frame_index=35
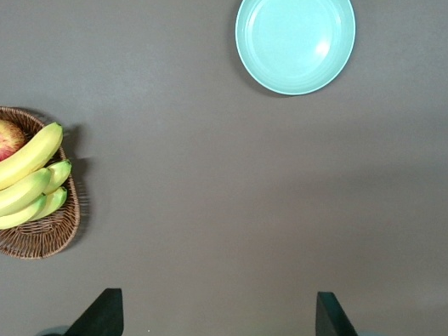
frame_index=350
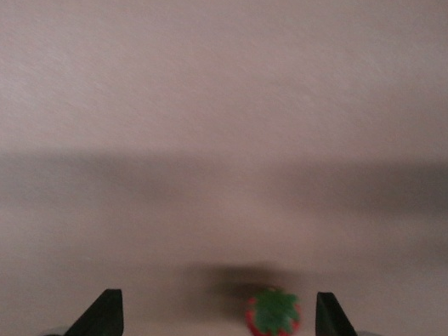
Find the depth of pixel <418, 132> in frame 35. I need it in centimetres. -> about 60 cm
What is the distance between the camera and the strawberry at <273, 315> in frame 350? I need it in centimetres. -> about 17 cm
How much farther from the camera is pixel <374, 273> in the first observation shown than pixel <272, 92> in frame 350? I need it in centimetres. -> 47 cm
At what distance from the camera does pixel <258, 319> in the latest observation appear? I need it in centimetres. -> about 17 cm
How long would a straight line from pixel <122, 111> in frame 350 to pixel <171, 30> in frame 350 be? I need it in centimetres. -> about 5 cm
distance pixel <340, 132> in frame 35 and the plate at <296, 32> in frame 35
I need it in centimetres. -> about 19 cm
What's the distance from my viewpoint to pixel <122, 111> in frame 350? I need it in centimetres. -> about 19 cm
